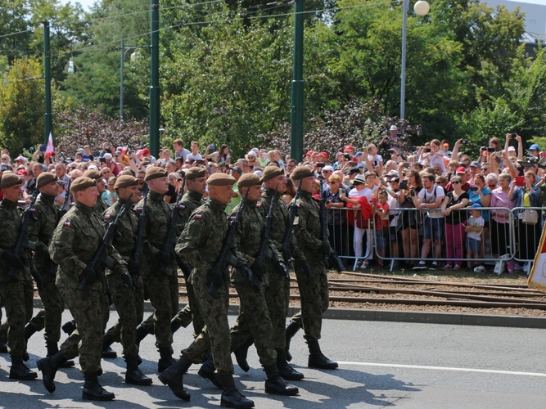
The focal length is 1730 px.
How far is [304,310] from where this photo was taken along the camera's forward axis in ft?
56.8

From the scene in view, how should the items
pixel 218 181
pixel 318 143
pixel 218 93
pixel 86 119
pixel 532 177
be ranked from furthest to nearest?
1. pixel 86 119
2. pixel 218 93
3. pixel 318 143
4. pixel 532 177
5. pixel 218 181

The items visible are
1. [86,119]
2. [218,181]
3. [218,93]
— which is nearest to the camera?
[218,181]

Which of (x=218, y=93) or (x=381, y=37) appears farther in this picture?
(x=381, y=37)

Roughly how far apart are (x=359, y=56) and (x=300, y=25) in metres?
40.7

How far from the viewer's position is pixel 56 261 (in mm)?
14857

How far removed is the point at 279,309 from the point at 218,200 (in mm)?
1579

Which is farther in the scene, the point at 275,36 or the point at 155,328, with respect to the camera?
the point at 275,36

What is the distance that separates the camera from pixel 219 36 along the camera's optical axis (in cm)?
5422

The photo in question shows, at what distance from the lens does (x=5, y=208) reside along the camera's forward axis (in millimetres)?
17032

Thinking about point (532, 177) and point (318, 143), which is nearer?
point (532, 177)

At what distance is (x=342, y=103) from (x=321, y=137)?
27.4m

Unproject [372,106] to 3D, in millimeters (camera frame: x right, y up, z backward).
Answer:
(2892, 2833, -49996)

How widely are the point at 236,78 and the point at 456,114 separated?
85.5 feet

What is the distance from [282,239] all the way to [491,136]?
6045 centimetres

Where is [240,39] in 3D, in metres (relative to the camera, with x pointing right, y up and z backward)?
(-1.00, 5.03, -52.63)

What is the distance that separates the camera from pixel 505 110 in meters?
75.0

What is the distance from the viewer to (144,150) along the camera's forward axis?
117 feet

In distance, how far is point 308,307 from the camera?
17275 millimetres

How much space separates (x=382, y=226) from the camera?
2843cm

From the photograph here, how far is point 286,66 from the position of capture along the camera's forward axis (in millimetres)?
55794

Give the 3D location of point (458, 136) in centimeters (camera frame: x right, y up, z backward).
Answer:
(819, 301, -7608)

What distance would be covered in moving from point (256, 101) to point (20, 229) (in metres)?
37.3
